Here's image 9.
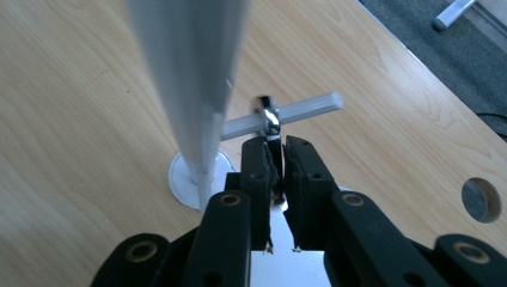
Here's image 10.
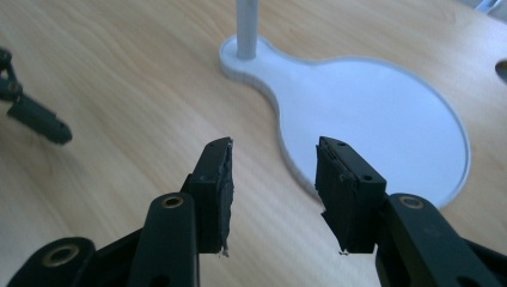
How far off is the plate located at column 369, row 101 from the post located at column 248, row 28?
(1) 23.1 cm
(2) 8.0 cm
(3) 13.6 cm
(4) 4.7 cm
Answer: (3)
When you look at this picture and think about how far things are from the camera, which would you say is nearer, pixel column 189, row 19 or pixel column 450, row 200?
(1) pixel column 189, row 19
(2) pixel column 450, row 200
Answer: (2)
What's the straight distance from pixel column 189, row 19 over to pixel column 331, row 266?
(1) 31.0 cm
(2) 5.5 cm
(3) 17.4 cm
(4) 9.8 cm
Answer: (1)
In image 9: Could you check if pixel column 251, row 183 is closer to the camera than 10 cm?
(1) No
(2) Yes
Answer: (2)
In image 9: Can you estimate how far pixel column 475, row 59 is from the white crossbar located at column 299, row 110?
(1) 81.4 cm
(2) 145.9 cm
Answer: (2)
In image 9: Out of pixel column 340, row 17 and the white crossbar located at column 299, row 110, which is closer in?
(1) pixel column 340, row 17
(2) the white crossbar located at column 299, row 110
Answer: (2)
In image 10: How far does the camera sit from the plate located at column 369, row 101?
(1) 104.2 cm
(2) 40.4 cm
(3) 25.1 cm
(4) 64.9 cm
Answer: (3)
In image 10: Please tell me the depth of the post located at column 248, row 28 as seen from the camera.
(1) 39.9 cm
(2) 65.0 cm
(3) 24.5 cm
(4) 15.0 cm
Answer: (3)
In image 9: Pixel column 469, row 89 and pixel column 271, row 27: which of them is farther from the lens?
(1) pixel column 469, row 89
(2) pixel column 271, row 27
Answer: (1)
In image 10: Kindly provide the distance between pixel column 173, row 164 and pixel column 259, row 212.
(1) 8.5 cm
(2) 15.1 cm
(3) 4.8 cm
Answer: (1)
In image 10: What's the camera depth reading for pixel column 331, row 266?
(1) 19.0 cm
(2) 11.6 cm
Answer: (1)
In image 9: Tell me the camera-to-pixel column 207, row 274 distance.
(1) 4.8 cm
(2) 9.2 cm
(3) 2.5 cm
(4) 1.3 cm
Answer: (1)
